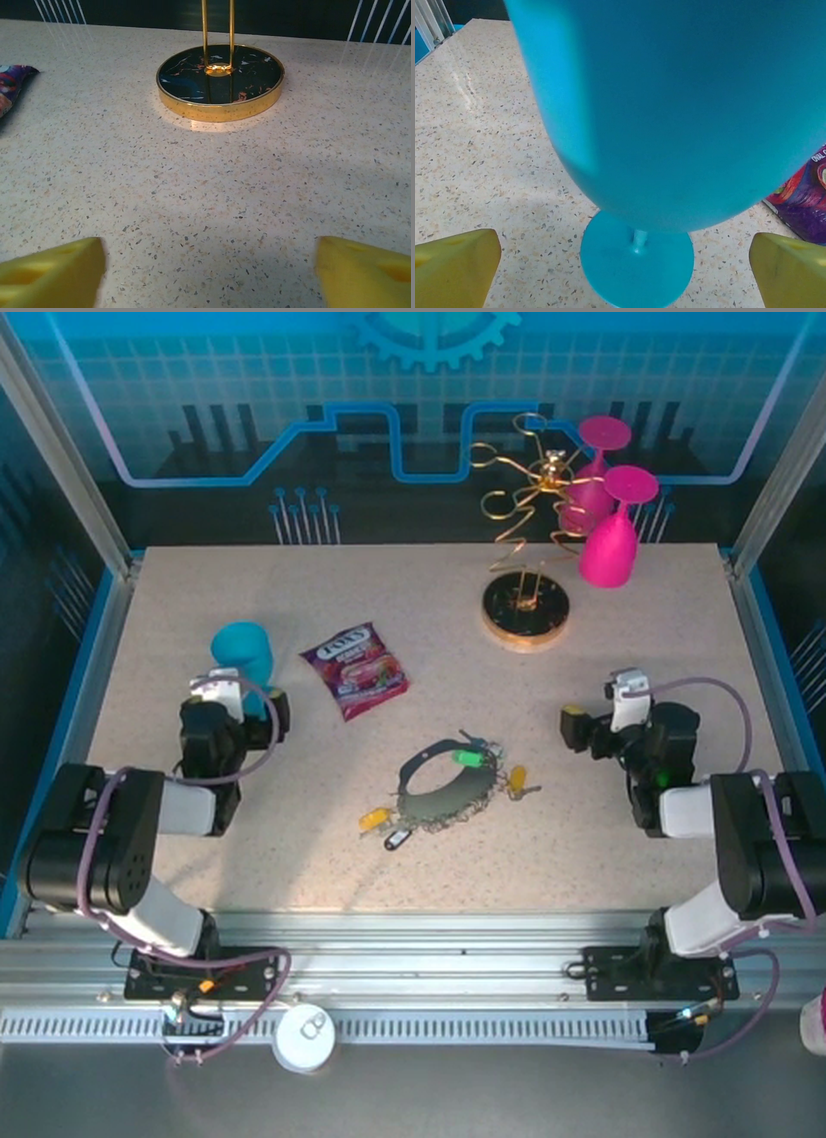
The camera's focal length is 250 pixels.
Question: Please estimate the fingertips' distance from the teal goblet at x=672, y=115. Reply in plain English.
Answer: The distance from the fingertips to the teal goblet at x=672, y=115 is 6.6 cm.

